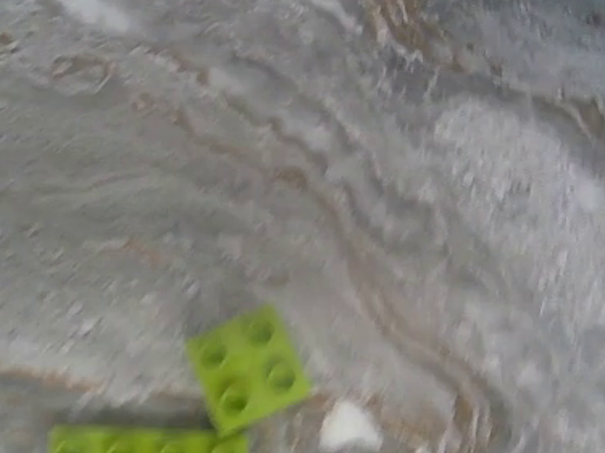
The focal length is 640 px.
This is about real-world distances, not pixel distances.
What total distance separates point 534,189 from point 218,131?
121 mm

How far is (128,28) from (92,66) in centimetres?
2.0

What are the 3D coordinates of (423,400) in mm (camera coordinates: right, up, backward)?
(43, -61, -221)

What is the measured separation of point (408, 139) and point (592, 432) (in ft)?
0.41

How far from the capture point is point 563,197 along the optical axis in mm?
248

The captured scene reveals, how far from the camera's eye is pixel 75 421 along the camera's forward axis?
203 mm

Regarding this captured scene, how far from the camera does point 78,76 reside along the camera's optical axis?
23.3 cm

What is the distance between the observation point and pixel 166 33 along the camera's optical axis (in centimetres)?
24.2

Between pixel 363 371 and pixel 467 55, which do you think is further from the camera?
pixel 467 55

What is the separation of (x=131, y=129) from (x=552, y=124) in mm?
160

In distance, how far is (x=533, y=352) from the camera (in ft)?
0.76

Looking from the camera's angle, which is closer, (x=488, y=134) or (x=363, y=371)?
(x=363, y=371)

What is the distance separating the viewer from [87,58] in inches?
9.25

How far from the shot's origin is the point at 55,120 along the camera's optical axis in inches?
8.96

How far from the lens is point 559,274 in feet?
0.79

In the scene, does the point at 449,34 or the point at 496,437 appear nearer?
the point at 496,437

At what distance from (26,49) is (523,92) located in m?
0.19

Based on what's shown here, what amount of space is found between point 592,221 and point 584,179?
0.054ft

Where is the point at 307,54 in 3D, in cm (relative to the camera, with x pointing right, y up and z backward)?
(0.1, 6.5, -24.8)

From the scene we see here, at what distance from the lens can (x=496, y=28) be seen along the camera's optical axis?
0.26 metres

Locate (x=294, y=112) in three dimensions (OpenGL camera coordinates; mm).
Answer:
(-3, 42, -241)
